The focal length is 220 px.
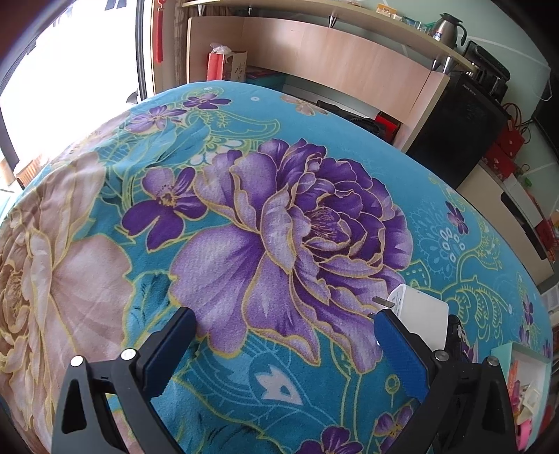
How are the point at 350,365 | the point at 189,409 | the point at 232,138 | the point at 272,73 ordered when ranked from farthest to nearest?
the point at 272,73 → the point at 232,138 → the point at 350,365 → the point at 189,409

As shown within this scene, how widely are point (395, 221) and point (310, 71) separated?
1304mm

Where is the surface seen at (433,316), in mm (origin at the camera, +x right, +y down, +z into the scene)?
(98, 46, 110)

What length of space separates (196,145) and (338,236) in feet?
0.514

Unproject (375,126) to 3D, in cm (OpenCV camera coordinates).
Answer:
(38.2, -50.0, 73.8)

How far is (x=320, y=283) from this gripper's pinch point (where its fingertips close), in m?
0.027

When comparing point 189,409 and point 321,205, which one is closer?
point 189,409

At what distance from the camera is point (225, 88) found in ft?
0.868

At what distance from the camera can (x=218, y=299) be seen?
0.119 m

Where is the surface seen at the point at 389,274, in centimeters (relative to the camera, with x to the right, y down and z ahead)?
(8.2, 2.2, 15.1)

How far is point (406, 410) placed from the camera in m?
0.098

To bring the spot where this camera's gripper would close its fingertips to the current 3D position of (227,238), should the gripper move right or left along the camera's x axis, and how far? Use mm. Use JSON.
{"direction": "left", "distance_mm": 36}

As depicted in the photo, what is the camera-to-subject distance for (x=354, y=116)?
3.006 ft

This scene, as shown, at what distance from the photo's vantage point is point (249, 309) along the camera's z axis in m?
0.119

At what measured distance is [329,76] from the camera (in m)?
0.951

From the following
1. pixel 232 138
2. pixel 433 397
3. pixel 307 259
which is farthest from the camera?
pixel 232 138

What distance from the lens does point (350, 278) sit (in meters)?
0.143

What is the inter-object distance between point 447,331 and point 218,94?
0.381m

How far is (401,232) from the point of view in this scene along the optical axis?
174 mm

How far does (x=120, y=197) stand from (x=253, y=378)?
0.529 ft

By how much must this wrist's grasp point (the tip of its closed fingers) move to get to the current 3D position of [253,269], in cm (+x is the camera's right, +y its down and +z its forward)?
(-1.9, -2.1, 0.1)

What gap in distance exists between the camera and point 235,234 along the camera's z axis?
141 millimetres

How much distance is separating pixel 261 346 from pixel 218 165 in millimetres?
147

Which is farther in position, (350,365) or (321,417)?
(350,365)

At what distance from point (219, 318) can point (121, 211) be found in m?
0.113

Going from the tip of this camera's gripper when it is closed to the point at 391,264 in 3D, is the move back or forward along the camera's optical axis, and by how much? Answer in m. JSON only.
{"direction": "forward", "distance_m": 0.025}

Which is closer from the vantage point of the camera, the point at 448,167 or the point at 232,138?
the point at 232,138
